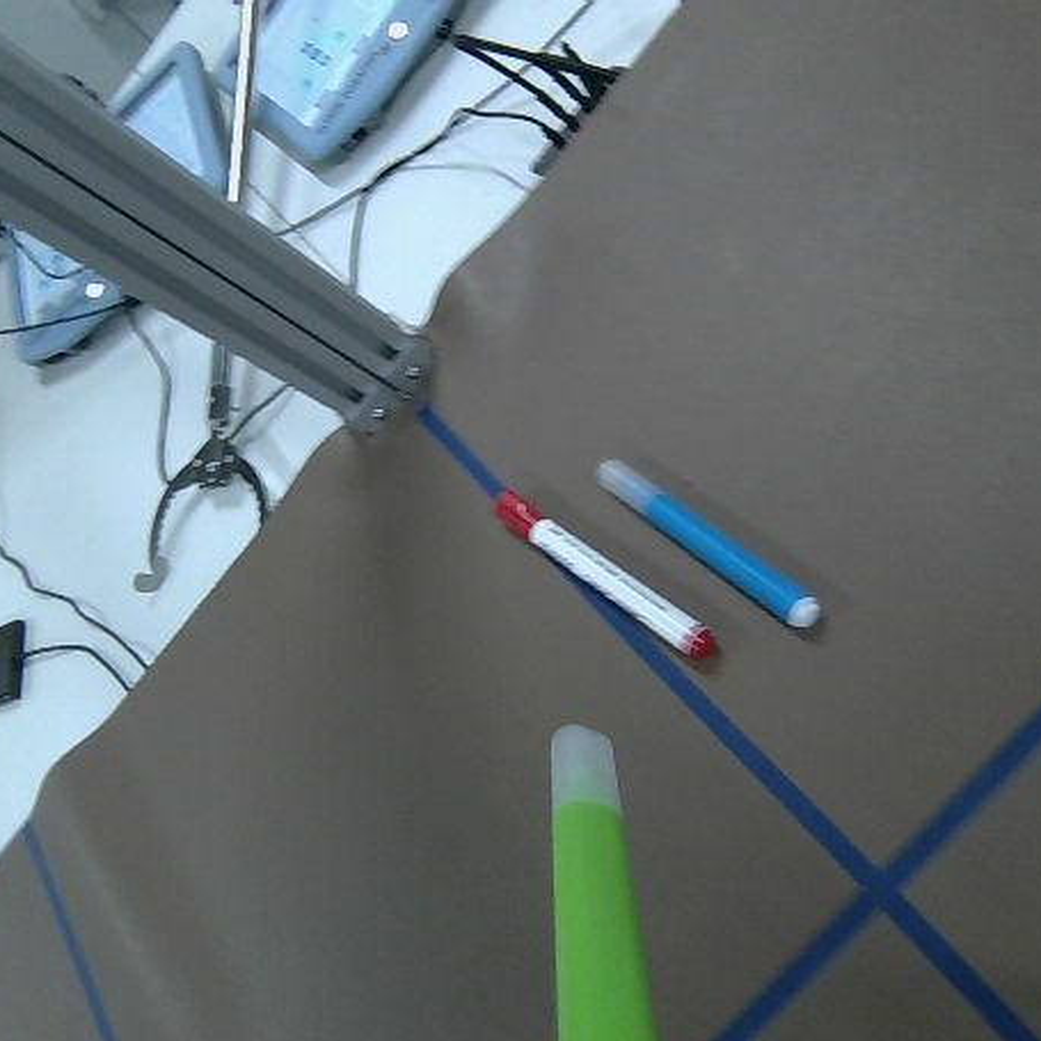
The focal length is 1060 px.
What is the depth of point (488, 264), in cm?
63.3
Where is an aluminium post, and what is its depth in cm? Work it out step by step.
Pixel: (138, 218)
Edge pixels: (70, 256), (139, 138)
Size in the image = √((139 - 70)² + (256 - 138)²) = 137 px
Physical size ≈ 6.1 cm
Distance from the camera = focal length · physical size / size in the image = 1060 · 6.1 / 137 = 47.2 cm
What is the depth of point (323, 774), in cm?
59.1
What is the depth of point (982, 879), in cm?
40.4
